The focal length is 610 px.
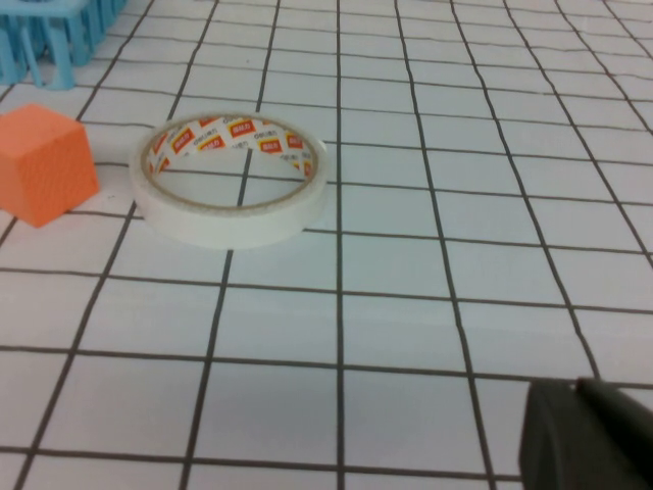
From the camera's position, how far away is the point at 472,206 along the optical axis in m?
0.317

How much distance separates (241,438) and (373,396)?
50 millimetres

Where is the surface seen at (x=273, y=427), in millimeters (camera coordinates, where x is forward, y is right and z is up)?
(211, -15, -60)

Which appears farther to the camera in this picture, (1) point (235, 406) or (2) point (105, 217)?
(2) point (105, 217)

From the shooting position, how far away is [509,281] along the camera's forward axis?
0.908 ft

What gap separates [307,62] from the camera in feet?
1.407

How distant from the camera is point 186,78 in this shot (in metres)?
0.398

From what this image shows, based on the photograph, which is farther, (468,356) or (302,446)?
(468,356)

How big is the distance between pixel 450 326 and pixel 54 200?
7.09 inches

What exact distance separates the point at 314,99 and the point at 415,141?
0.074 meters

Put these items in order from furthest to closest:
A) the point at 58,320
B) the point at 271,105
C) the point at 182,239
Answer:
the point at 271,105, the point at 182,239, the point at 58,320

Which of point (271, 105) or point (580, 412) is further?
point (271, 105)

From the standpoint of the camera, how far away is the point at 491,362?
24.0 cm

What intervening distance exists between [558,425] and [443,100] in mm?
336

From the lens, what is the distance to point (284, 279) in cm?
26.5

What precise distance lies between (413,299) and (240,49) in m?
0.257

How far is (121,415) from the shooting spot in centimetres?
21.0

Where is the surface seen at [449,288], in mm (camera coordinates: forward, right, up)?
(270, 57, -16)

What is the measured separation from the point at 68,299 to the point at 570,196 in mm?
253

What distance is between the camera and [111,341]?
9.18 inches

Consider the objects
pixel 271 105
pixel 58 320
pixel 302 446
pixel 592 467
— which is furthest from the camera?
pixel 271 105

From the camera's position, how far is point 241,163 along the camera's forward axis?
0.324 metres

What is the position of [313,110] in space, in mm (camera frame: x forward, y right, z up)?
(380, -3, 87)
